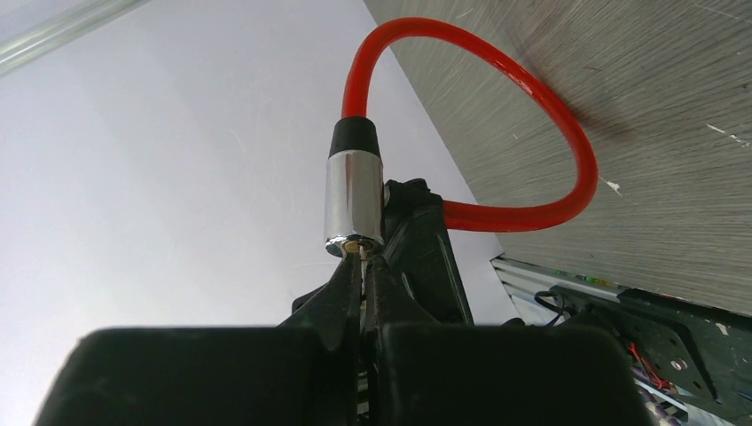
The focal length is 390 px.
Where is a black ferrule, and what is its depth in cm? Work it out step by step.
Pixel: (353, 137)
Endpoints: (333, 136), (376, 137)
Apparent size = √((376 − 333)² + (137 − 136)²) = 43 px
True size ≈ 1.9 cm
Depth = focal length × true size / apparent size = 390 × 1.9 / 43 = 17.2 cm
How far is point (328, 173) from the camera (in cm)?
16.1
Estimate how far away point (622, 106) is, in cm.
24.5
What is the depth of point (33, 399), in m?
0.640
